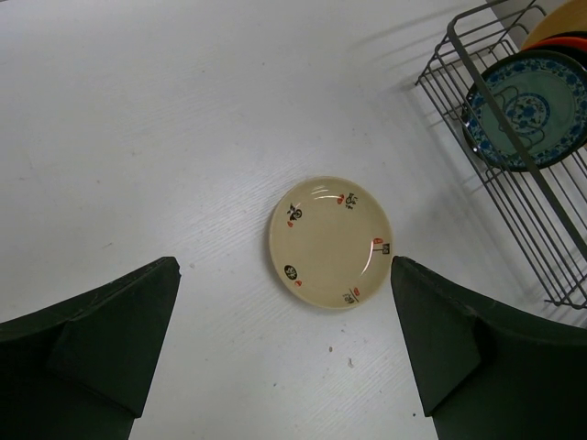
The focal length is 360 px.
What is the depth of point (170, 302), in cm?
14.3
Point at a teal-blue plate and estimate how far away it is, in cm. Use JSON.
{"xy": [538, 86], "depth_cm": 44.4}
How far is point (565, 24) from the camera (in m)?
0.480
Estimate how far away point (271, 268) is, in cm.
39.1
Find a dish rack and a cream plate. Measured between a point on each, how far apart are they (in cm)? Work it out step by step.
Dish rack: at (553, 243), depth ~ 46.5 cm
Cream plate: at (331, 231), depth ~ 41.8 cm
Gap in the image plane ~ 29.6 cm
Depth gap = 46.5 - 41.8 = 4.7 cm
Straight-line distance = sqrt(gap in the image plane**2 + depth gap**2) = sqrt(29.6**2 + 4.7**2) = 30.0 cm
